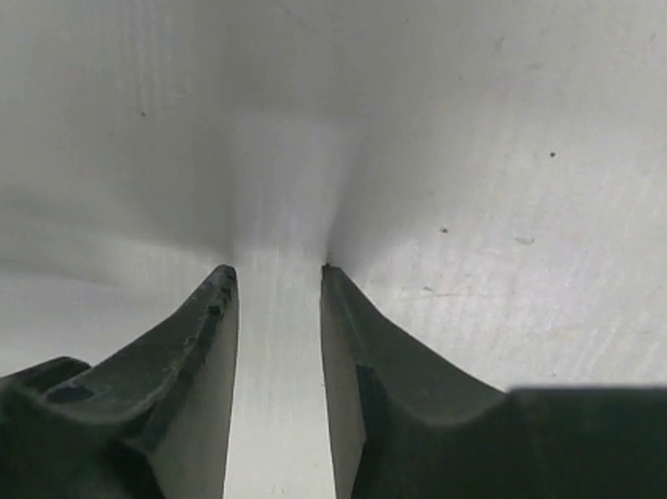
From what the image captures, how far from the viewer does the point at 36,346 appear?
18.5 centimetres

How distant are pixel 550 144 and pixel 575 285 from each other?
0.04 metres

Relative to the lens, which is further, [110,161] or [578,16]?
[110,161]

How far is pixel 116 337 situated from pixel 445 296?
0.10 m

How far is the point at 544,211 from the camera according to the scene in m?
0.13

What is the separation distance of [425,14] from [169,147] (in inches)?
2.44

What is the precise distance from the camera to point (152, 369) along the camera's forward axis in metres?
0.08

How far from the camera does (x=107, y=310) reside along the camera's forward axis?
17.1 centimetres

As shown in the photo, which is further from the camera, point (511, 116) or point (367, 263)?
point (367, 263)

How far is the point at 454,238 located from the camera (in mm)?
140

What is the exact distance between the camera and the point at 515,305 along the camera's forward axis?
150 millimetres

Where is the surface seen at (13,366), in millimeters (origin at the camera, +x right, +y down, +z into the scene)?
(-105, 39, 194)

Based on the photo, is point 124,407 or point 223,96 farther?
point 223,96

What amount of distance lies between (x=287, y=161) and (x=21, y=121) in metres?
0.06

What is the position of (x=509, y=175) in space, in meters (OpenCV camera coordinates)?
(0.036, -0.015, 0.128)

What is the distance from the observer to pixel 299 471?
20.8 cm

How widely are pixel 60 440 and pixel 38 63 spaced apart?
10.9cm

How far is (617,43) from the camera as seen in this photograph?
4.28 inches

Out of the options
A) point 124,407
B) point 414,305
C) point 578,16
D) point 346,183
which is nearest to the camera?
point 124,407

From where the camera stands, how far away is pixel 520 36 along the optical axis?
110 mm

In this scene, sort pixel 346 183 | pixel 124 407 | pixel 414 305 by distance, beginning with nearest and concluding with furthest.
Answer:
pixel 124 407 < pixel 346 183 < pixel 414 305

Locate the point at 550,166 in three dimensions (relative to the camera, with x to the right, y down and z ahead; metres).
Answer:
(0.044, -0.017, 0.126)

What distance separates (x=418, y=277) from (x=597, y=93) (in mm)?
57
